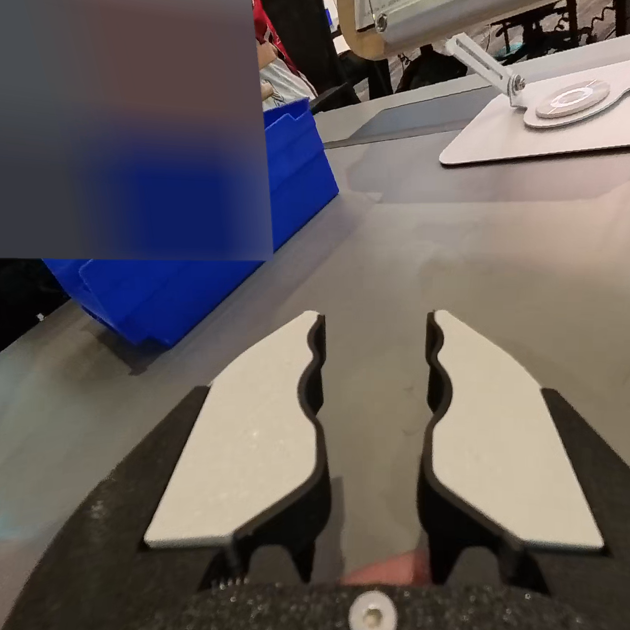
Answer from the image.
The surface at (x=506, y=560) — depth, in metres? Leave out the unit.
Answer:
0.056
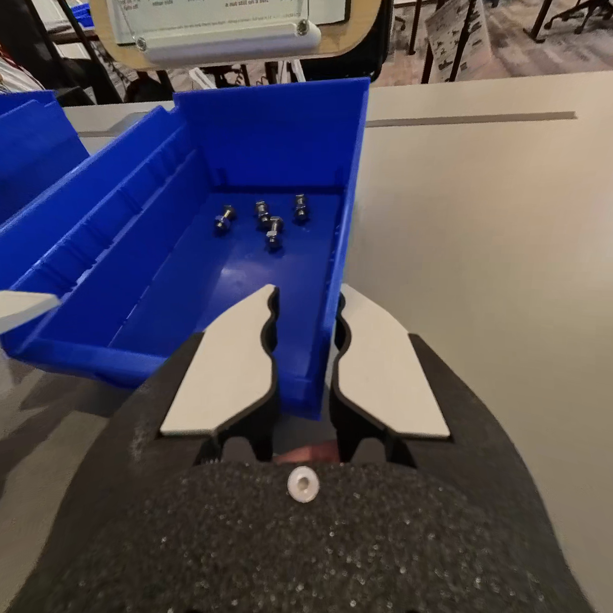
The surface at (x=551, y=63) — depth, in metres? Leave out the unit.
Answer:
2.329
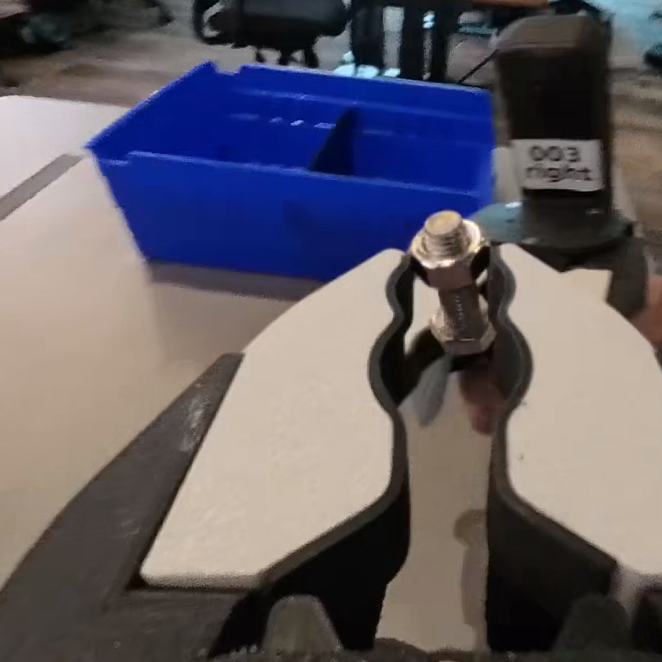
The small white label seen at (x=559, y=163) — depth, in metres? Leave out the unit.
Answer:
0.244
